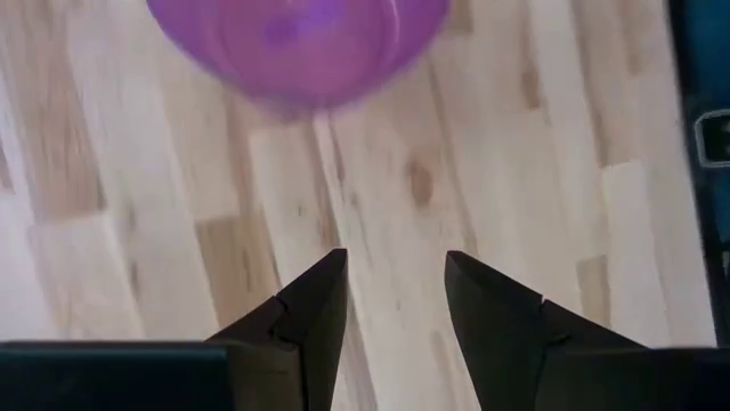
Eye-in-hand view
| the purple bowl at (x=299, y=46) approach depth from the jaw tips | 174 mm |
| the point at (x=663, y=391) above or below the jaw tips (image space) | below |
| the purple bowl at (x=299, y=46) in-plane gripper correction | left by 57 mm; up by 74 mm |
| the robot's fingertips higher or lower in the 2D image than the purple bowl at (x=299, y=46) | lower |
